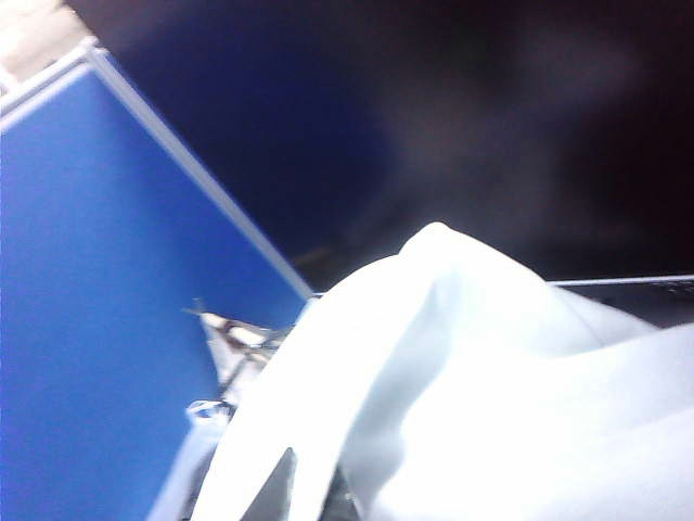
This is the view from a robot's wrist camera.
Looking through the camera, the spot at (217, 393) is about 65cm away.
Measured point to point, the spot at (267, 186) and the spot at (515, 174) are 23cm apart.
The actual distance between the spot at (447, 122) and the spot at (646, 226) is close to 13cm.
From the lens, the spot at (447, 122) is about 29cm away.
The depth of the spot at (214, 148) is 44cm.
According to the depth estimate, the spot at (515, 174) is 30cm from the camera.
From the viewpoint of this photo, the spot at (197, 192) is 66cm away.
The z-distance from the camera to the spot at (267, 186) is 44cm.
